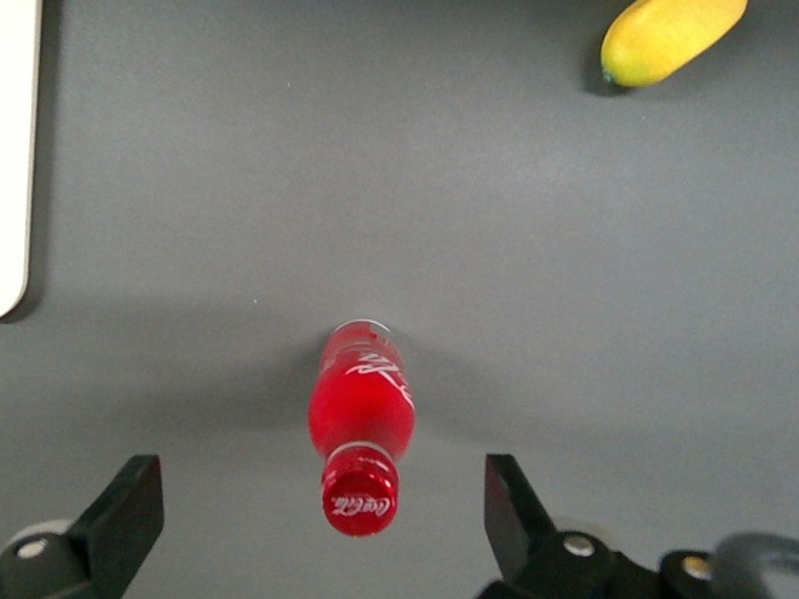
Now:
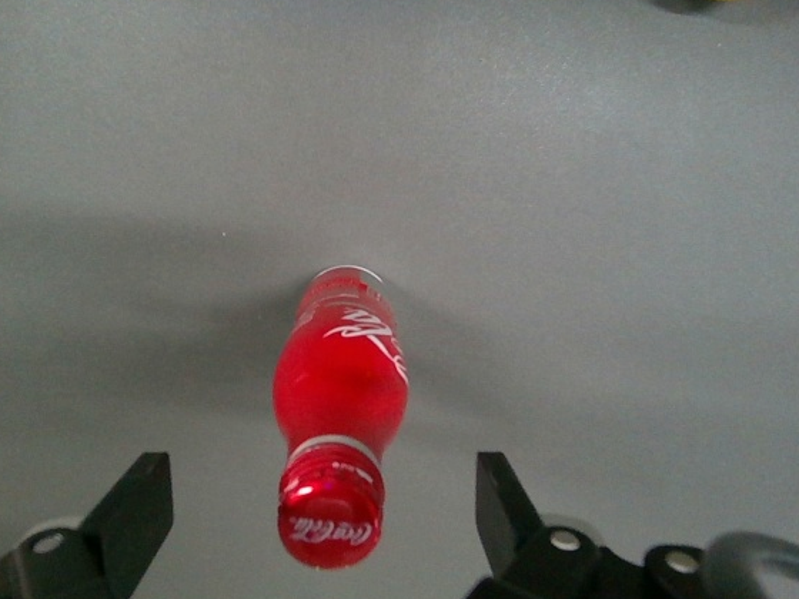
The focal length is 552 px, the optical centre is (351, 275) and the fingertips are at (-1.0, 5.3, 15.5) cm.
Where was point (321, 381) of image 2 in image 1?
[346, 405]
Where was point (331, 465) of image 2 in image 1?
[357, 459]
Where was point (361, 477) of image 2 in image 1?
[380, 467]
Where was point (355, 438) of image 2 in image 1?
[375, 443]
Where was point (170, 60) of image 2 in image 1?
[205, 167]
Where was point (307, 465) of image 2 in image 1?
[340, 461]
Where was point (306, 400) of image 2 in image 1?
[335, 419]
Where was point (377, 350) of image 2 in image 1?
[387, 381]
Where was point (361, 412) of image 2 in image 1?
[378, 425]
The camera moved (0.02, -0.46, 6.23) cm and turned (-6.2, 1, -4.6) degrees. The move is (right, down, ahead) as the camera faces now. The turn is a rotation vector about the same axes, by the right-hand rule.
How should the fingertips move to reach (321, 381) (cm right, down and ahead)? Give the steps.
Same point in image 1: (346, 405)
Lens distortion: small
Without the rotation = (346, 405) rotated by (6.2, -1, 4.6) degrees = (329, 342)
Shift in y = 342 - 381 = -39 px
Pixels from centre = 342 - 275 = 67 px
Depth = (focal length * move down - pixels from centre * move ahead) / shift = (552 * (-0.46) - 67 * 6.23) / (-39) = (-253.92 - 417.41) / (-39) = -671.33 / (-39) = 17.2 cm
Right of the camera = (x - centre x) * depth / focal length = (321 - 351) * 17.2 / 552 = -0.9 cm
Down from the camera = (y - centre y) * depth / focal length = (381 - 275) * 17.2 / 552 = 3.3 cm
From the fingertips = (right, down, depth) - fingertips = (-0.9, 3.3, 17.2) - (-1.0, 5.3, 15.5) = (0.1, -2.0, 1.7) cm
Between the fingers? no
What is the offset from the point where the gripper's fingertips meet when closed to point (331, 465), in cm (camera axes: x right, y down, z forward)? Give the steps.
Same point in image 1: (357, 459)
Lens distortion: small
Without the rotation = (357, 459) rotated by (6.2, -1, 4.6) degrees = (335, 394)
Shift in y = 394 - 465 = -71 px
Pixels from centre = 394 - 275 = 119 px
Depth = (focal length * move down - pixels from centre * move ahead) / shift = (552 * (-0.46) - 119 * 6.23) / (-71) = (-253.92 - 741.37) / (-71) = -995.29 / (-71) = 14.0 cm
Right of the camera = (x - centre x) * depth / focal length = (331 - 351) * 14.0 / 552 = -0.5 cm
Down from the camera = (y - centre y) * depth / focal length = (465 - 275) * 14.0 / 552 = 4.8 cm
From the fingertips = (right, down, depth) - fingertips = (-0.5, 4.8, 14.0) - (-1.0, 5.3, 15.5) = (0.5, -0.5, -1.5) cm
Between the fingers? yes
